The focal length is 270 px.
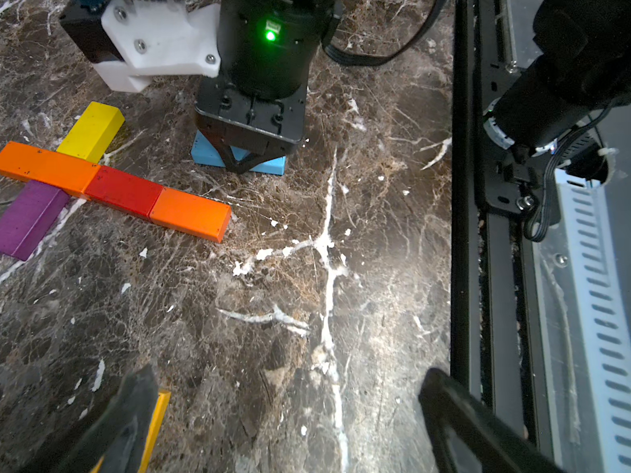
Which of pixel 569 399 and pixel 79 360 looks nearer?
pixel 79 360

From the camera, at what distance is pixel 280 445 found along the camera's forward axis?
0.182m

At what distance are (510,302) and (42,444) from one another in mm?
354

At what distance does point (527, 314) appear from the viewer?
24.6cm

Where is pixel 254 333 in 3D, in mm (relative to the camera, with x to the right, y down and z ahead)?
(-47, 69, 204)

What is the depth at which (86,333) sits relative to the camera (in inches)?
7.17

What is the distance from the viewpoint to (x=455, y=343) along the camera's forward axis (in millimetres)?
234

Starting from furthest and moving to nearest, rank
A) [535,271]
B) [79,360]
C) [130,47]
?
1. [535,271]
2. [79,360]
3. [130,47]

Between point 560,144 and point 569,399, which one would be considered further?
point 560,144

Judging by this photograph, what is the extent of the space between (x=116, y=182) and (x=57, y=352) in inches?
5.03

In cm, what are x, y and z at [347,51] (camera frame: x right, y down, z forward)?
(3.7, -21.7, 33.8)

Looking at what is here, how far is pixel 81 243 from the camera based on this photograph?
0.667 ft

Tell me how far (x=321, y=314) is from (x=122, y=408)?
0.157 metres

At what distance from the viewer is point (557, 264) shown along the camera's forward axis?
265mm

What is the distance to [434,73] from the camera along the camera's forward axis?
1.131 ft

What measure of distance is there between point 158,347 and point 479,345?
24.4cm

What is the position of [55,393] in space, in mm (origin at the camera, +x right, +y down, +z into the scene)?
(-177, 100, 167)

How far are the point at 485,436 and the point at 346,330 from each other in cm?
14.8

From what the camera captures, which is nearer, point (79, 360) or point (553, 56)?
point (79, 360)

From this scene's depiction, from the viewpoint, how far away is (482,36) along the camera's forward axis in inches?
15.09

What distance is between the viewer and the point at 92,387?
172mm

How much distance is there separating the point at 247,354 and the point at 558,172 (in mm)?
350

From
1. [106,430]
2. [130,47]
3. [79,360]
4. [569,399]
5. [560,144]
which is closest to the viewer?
[106,430]
